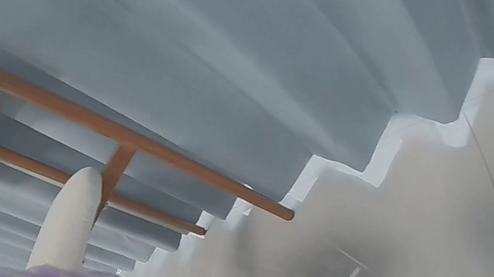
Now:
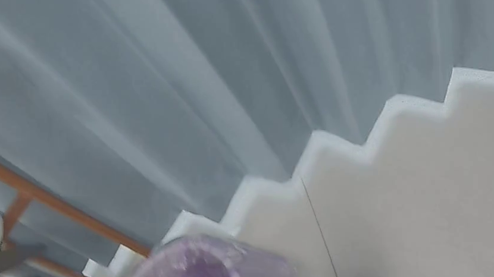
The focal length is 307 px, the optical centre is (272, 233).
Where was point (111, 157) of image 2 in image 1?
[228, 94]
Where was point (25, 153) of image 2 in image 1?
[122, 95]
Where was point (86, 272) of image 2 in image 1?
[200, 223]
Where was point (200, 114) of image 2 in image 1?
[343, 34]
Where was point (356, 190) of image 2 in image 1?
out of view
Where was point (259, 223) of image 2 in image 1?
[413, 175]
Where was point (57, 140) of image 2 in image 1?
[160, 77]
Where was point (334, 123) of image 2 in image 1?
out of view
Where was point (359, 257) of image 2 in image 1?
out of view
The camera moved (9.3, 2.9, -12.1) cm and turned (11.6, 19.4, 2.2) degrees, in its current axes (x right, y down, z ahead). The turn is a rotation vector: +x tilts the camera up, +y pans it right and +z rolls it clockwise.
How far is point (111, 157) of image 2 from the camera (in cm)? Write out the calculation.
Match in image 1: (228, 94)
Lens distortion: too large to triangulate
Depth ~ 62.8 cm
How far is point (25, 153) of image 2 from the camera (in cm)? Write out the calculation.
Match in image 1: (122, 95)
Lens distortion: too large to triangulate
Depth ~ 48.4 cm
